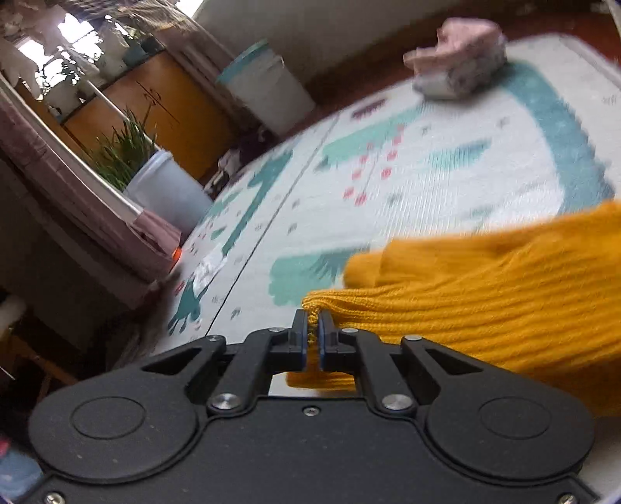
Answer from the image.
<question>How far into the scene is the spot at x=238, y=315, counting from the camera (m)? A rough figure will do. Number only.</question>
<answer>0.46</answer>
<question>So how far is the spot at x=352, y=43 from the spot at x=384, y=210 (m)? A rough figure will do. Number only.</question>
<answer>1.26</answer>
<question>Any idea how far the spot at x=250, y=5 is from the spot at x=238, y=244 (m)? A rough figure will do. Number only.</question>
<answer>1.39</answer>
<question>Which one is deeper in the image, the spot at x=238, y=244 or the spot at x=153, y=120?</question>
<answer>spot at x=153, y=120</answer>
<question>Distance of the spot at x=238, y=315 relative to the spot at x=188, y=154 (m)? A rough figure will do. Number only.</question>
<answer>1.31</answer>
<question>Find the depth of the spot at x=250, y=5. Measure in m. A rough figure will do. Number only.</question>
<answer>1.12</answer>
